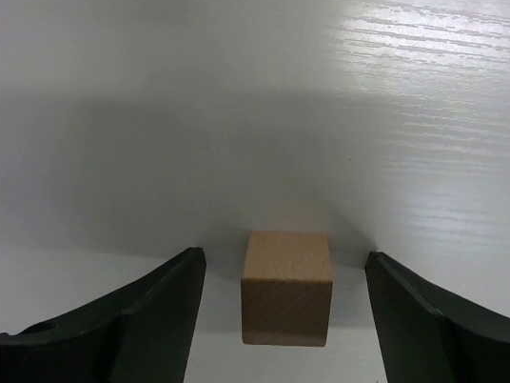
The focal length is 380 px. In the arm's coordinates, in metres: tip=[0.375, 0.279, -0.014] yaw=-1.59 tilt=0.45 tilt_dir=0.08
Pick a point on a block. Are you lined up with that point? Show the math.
Block: at (287, 276)
Going straight down, the gripper lands at: (282, 259)
Gap right in the picture ~ 0.004 m
Gap up in the picture ~ 0.010 m, ignoring height (the point only appears below the landing spot because of the viewpoint)
Picture right, in the arm's axes = (cos(yaw), sin(yaw)) = (cos(-1.59), sin(-1.59)) = (-0.019, -1.000)
Picture up, in the arm's axes = (-sin(yaw), cos(yaw)) = (1.000, -0.019)
Move = gap right * picture right + gap up * picture up = 0.004 * (-0.019, -1.000) + 0.010 * (1.000, -0.019) = (0.010, -0.004) m
Target = tip + move = (0.375, 0.279) + (0.010, -0.004) = (0.385, 0.275) m
Distance to move = sqrt(0.010**2 + (-0.004)**2) = 0.011 m
Lined up (within 0.02 m)? 0.011 < 0.02, so yes
